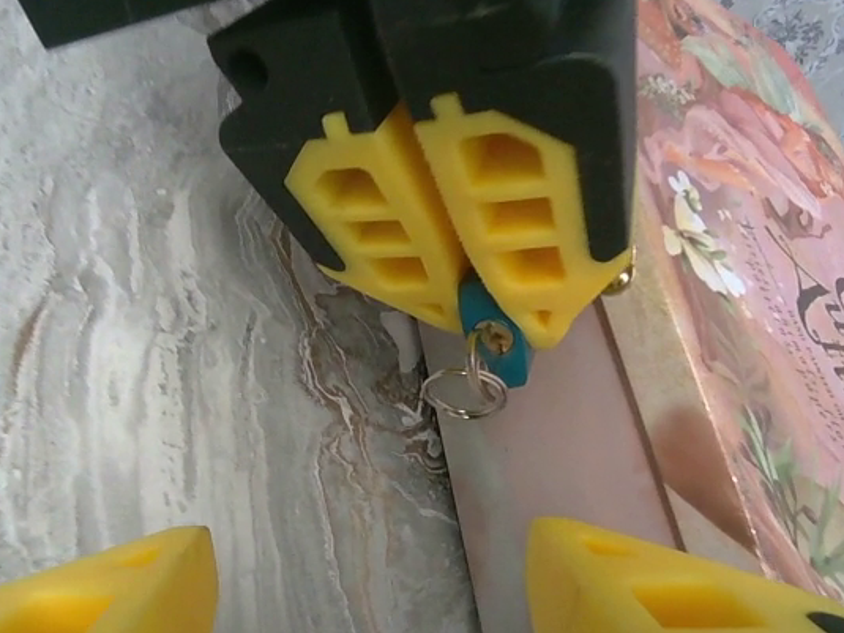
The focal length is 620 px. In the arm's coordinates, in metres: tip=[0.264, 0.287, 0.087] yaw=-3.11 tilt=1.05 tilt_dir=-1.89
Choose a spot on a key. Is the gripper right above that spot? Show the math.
Key: pixel (494, 343)
Spot straight below the gripper: (220, 593)
Offset right in the picture ≈ 0.024 m
Offset up in the picture ≈ 0.038 m
Picture right, in the arm's axes = (cos(yaw), sin(yaw)) = (cos(-3.11), sin(-3.11)) = (-1.000, -0.032)
Picture up, in the arm's axes = (-sin(yaw), cos(yaw)) = (0.032, -1.000)
Move = offset right × picture right + offset up × picture up = 0.024 × (-1.000, -0.032) + 0.038 × (0.032, -1.000) = (-0.023, -0.039) m
New position = tip + move = (0.264, 0.287) + (-0.023, -0.039) = (0.241, 0.248) m
Length of the move = √((-0.023)² + (-0.039)²) = 0.045 m
Lined up (within 0.02 m)? 0.045 ≥ 0.02, so no
